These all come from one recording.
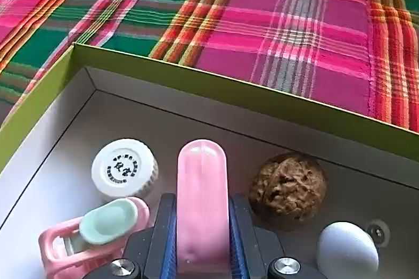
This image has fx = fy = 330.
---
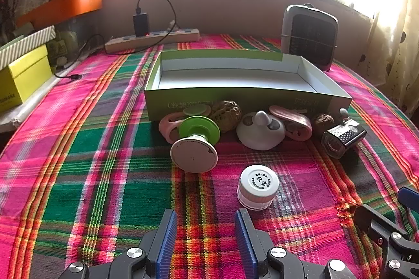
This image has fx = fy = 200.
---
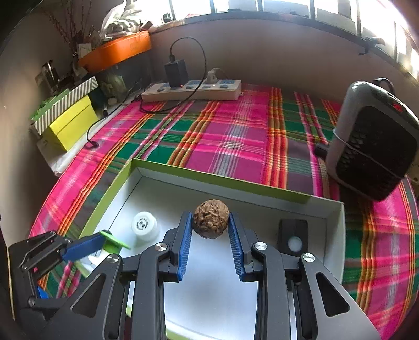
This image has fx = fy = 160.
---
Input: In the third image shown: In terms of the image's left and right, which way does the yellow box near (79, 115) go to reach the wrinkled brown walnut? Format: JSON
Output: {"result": "right"}
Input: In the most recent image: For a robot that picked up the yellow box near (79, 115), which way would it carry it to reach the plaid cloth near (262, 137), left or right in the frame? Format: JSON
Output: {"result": "right"}
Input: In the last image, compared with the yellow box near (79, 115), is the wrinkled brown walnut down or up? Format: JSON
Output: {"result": "down"}
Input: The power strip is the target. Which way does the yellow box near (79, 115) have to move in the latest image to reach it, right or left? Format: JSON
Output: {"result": "right"}
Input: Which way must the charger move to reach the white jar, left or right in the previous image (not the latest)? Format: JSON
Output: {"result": "right"}
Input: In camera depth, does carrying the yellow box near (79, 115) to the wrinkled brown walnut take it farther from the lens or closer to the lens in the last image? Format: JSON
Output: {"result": "closer"}
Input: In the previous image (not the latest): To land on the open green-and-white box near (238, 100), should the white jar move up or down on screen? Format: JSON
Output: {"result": "up"}
